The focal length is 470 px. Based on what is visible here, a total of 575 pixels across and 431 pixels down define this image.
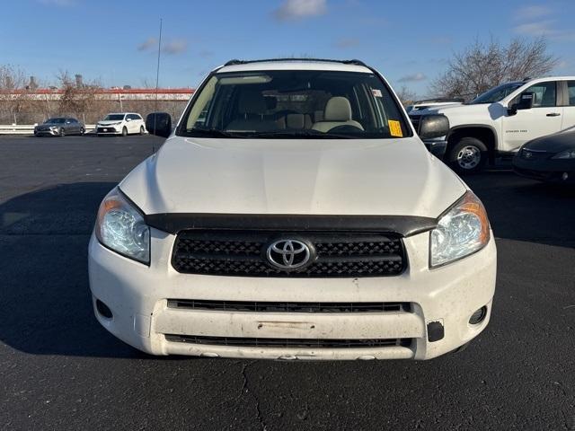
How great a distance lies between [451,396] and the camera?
2.49m

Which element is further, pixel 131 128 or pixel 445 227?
pixel 131 128

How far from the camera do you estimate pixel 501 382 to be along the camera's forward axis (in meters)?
2.60

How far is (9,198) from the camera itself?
25.7ft

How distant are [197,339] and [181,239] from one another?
1.60ft

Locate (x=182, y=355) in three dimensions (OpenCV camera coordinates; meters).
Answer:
(-0.50, 0.67, 2.23)

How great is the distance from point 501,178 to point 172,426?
29.3 ft

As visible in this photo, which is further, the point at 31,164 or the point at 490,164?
the point at 31,164

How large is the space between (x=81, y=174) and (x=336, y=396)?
1004 cm

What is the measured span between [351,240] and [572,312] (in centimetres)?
235

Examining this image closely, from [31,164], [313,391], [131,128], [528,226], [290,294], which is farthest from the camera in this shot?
[131,128]

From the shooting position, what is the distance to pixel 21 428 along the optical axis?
2232mm

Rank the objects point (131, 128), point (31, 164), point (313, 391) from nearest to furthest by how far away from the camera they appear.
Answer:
point (313, 391), point (31, 164), point (131, 128)

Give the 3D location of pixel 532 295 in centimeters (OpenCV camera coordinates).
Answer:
(198, 65, 379)

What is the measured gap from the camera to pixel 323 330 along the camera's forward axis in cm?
210

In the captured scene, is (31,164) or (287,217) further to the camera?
(31,164)

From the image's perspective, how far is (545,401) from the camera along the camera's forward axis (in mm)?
2426

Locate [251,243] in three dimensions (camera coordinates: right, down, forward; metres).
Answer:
(-0.17, 0.13, 2.14)

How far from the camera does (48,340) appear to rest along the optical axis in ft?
9.95

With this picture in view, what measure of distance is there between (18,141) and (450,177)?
2965 cm

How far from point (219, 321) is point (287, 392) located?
0.70 metres

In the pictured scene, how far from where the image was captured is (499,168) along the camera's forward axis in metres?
11.0

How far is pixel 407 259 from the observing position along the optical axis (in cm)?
212
